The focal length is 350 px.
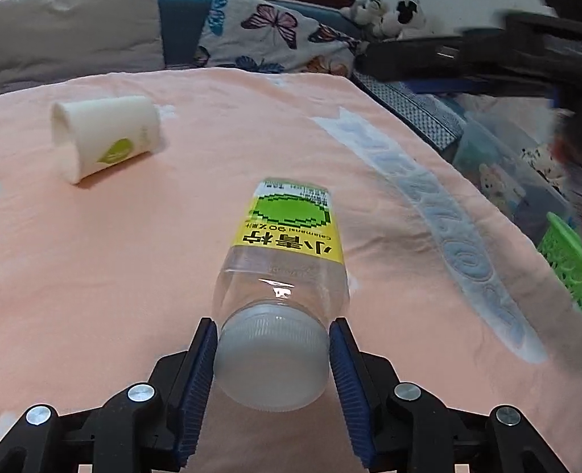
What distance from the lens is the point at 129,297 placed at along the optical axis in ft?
0.639

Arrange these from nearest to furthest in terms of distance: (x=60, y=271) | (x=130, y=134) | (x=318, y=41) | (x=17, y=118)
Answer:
(x=60, y=271) → (x=130, y=134) → (x=17, y=118) → (x=318, y=41)

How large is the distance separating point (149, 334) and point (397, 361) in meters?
0.152

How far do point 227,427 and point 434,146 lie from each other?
112.5 cm

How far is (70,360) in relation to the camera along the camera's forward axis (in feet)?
0.509

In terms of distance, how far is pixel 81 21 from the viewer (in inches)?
29.20

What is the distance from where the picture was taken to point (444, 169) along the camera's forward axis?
0.427 metres

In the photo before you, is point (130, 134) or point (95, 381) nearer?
point (95, 381)

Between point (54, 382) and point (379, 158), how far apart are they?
0.383 metres

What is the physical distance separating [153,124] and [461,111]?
1.159 metres

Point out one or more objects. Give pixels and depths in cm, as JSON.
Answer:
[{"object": "white paper cup", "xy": [106, 136], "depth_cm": 23.6}, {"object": "peach blanket", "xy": [43, 284], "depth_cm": 18.2}]

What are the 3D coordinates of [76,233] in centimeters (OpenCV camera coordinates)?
(-15.3, -0.2, 21.8)

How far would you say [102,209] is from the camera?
9.42 inches

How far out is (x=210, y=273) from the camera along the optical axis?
0.223m

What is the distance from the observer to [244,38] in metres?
1.028

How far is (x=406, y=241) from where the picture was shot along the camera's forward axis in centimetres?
29.7

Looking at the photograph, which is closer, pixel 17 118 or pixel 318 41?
pixel 17 118

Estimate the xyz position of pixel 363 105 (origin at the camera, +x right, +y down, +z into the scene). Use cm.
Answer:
(11.4, -20.4, 51.2)
